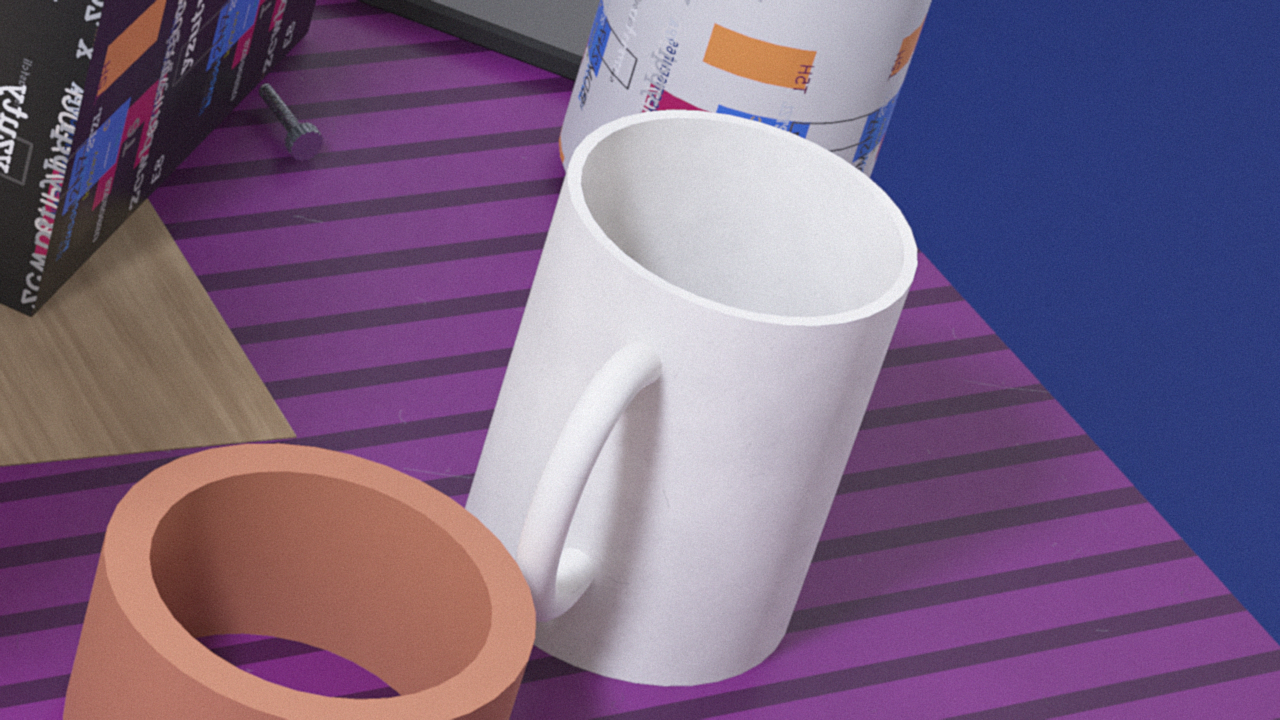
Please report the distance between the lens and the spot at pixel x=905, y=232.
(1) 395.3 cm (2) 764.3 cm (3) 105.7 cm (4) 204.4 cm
(3) 105.7 cm
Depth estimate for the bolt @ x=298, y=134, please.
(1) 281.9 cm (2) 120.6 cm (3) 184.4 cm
(2) 120.6 cm
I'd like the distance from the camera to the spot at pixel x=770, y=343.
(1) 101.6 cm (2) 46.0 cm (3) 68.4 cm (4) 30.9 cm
(1) 101.6 cm
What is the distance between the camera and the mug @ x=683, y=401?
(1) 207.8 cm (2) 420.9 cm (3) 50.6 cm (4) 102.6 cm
(4) 102.6 cm
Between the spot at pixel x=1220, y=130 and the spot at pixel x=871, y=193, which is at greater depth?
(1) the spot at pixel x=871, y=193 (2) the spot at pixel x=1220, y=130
(2) the spot at pixel x=1220, y=130
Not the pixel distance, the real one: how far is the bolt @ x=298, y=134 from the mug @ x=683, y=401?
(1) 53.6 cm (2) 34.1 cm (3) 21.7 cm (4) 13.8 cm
(3) 21.7 cm
